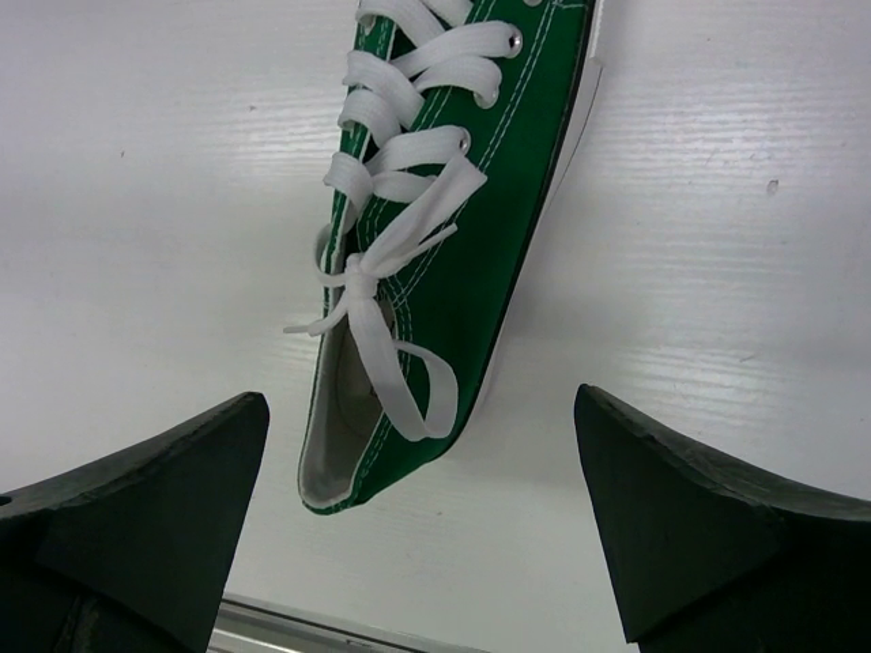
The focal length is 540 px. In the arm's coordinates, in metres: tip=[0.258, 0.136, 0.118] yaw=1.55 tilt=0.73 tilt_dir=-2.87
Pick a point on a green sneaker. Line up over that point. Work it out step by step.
Green sneaker: at (470, 94)
Spot straight below the gripper: (463, 354)
Gap right in the picture ≈ 0.008 m
Gap up in the picture ≈ 0.087 m
Picture right, in the arm's axes = (cos(yaw), sin(yaw)) = (cos(1.55), sin(1.55)) = (0.021, 1.000)
Picture up, in the arm's axes = (-sin(yaw), cos(yaw)) = (-1.000, 0.021)
Move = gap right · picture right + gap up · picture up = 0.008 · (0.021, 1.000) + 0.087 · (-1.000, 0.021) = (-0.087, 0.010) m
New position = tip + move = (0.258, 0.136) + (-0.087, 0.010) = (0.171, 0.146) m
Distance to move = √((-0.087)² + 0.010²) = 0.088 m
Already lined up (within 0.02 m)? 0.088 ≥ 0.02, so no
